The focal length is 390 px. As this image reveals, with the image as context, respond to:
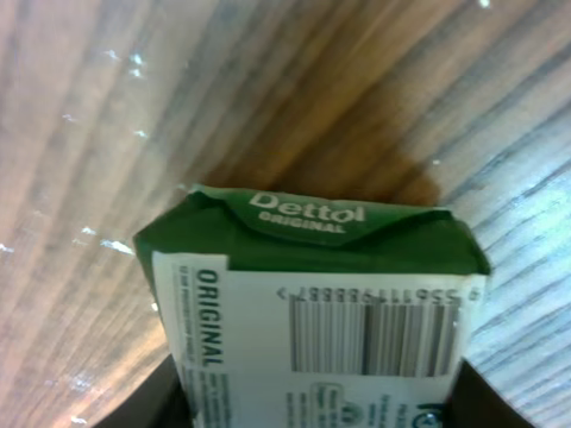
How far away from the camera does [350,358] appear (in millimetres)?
59

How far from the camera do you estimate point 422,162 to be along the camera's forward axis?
7.5cm

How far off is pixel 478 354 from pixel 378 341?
0.053 m

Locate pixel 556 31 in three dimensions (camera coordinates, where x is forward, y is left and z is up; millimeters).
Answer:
(60, -45, 31)

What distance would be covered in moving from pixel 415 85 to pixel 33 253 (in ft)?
0.329

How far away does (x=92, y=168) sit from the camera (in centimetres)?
8.8

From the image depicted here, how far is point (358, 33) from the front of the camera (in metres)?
0.066

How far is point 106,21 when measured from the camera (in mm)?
73

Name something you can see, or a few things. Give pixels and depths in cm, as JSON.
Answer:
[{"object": "bar", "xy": [319, 299], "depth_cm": 5.6}]

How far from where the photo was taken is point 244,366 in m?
0.063

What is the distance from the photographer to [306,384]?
2.47 inches

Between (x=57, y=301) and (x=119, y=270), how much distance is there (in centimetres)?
2.4

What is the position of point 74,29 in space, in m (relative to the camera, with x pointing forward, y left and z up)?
(0.075, 0.039, 0.035)

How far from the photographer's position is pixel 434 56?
0.066 meters

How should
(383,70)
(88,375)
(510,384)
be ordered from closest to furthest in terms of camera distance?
1. (383,70)
2. (510,384)
3. (88,375)

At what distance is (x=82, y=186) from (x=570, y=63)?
0.331 ft

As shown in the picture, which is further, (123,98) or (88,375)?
(88,375)

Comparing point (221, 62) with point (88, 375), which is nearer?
point (221, 62)
